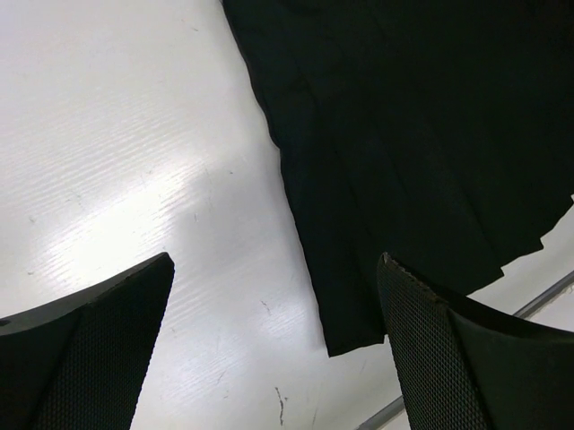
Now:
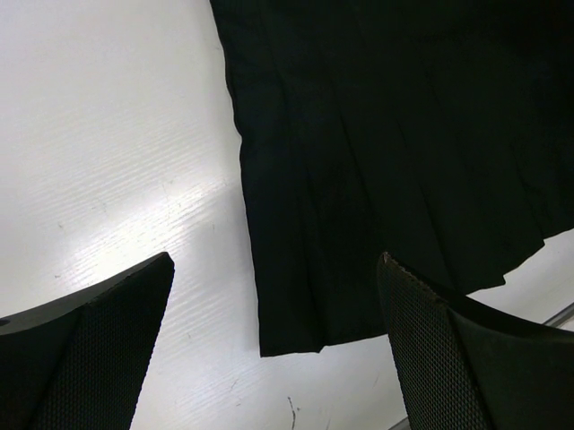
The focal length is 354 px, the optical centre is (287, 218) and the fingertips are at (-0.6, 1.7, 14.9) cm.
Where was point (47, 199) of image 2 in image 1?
[16, 192]
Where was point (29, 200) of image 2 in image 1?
out of view
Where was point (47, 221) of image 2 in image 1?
[17, 216]
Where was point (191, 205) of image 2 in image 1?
[171, 196]
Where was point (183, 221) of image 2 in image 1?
[164, 213]
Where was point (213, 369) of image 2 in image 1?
[199, 363]
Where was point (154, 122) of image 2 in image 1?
[129, 109]
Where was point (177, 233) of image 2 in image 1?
[158, 225]
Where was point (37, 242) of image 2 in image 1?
[6, 238]
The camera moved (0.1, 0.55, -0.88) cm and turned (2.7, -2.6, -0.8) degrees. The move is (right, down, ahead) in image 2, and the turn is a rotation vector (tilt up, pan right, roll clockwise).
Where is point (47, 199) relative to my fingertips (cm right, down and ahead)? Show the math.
In image 1: (16, 192)
Lens distortion: small
Without the rotation = (16, 192) rotated by (-2.7, 2.6, 0.8) degrees = (42, 206)
Disparity in y = 206 - 199 = 7 px, too small to triangulate
Depth by eye: about 29.7 cm
Right of the camera: about -20.4 cm
Down from the camera: about -1.6 cm
Offset = (right, down, depth) - fingertips = (-20.4, -1.6, 29.7) - (-0.6, 1.7, 14.9) = (-19.8, -3.3, 14.8) cm
Between the fingers? no
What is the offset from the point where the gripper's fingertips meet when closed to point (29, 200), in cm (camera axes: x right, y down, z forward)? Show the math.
In image 1: out of view, so can't triangulate
Depth by eye: about 29.5 cm
Right of the camera: about -21.8 cm
Down from the camera: about -1.5 cm
Offset = (right, down, depth) - fingertips = (-21.8, -1.5, 29.5) - (-0.6, 1.7, 14.9) = (-21.2, -3.2, 14.6) cm
Between the fingers? no
